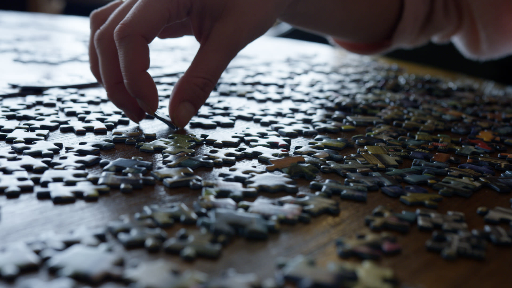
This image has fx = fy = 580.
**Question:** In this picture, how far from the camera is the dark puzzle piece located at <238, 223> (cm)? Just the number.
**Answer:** 17.3

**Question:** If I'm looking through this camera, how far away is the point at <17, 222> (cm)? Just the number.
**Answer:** 17.2

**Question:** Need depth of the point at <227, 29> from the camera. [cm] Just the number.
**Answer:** 24.9

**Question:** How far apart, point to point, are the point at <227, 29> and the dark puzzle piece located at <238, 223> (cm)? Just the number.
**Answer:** 10.5

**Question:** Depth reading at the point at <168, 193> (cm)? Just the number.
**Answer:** 19.4

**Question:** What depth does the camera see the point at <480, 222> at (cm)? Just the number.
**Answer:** 18.8

